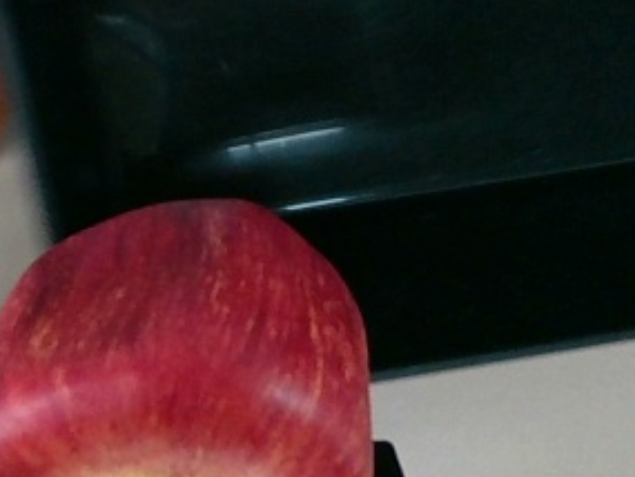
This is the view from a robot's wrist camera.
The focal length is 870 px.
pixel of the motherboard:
Not found.
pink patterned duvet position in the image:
Can't see any pink patterned duvet.
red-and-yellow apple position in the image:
(170, 440)
